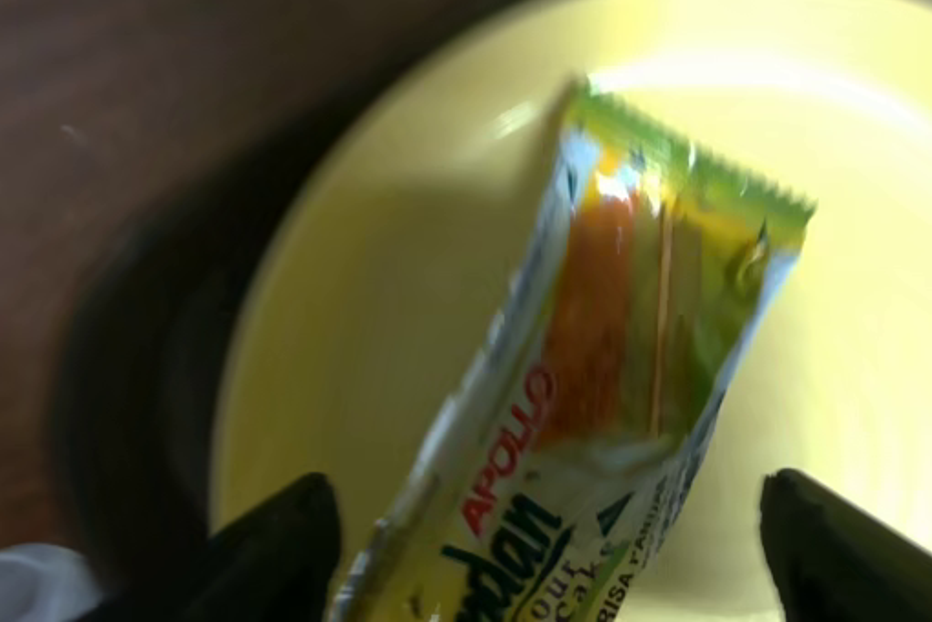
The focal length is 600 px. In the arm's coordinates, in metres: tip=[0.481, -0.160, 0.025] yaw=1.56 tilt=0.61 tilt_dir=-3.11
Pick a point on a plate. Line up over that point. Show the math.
Plate: at (929, 383)
Spot straight below the gripper: (542, 488)
Offset right in the picture ≈ 0.078 m
Offset up in the picture ≈ 0.020 m
Picture right, in the arm's axes = (cos(yaw), sin(yaw)) = (cos(1.56), sin(1.56)) = (0.011, 1.000)
Picture up, in the arm's axes = (-sin(yaw), cos(yaw)) = (-1.000, 0.011)
Move = offset right · picture right + offset up · picture up = 0.078 · (0.011, 1.000) + 0.020 · (-1.000, 0.011) = (-0.019, 0.078) m
Target = tip + move = (0.481, -0.160) + (-0.019, 0.078) = (0.462, -0.082) m
Length of the move = √((-0.019)² + 0.078²) = 0.080 m
Lined up to begin with (within 0.02 m)? 0.080 ≥ 0.02, so no
